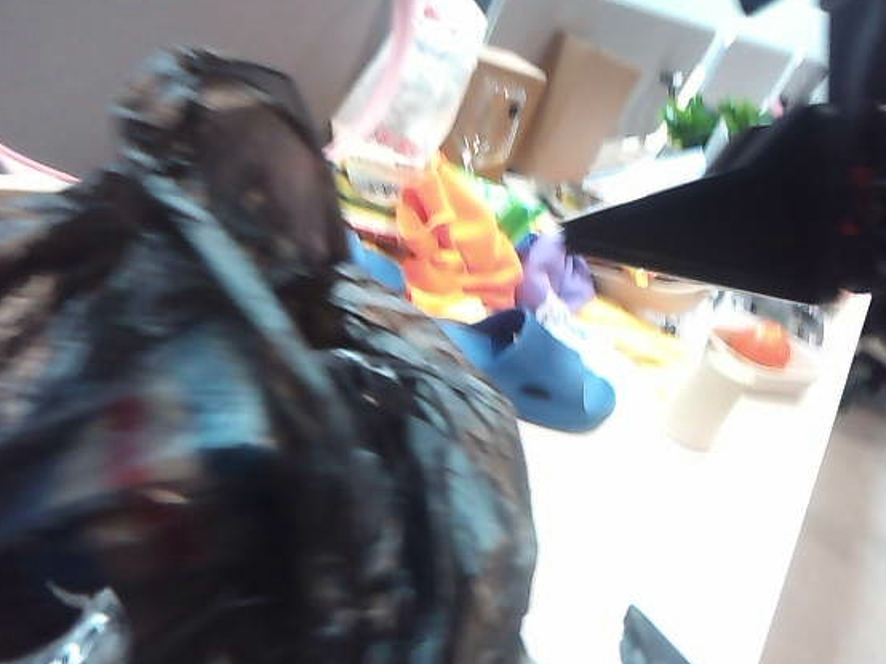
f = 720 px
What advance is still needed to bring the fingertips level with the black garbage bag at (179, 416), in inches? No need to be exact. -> 2
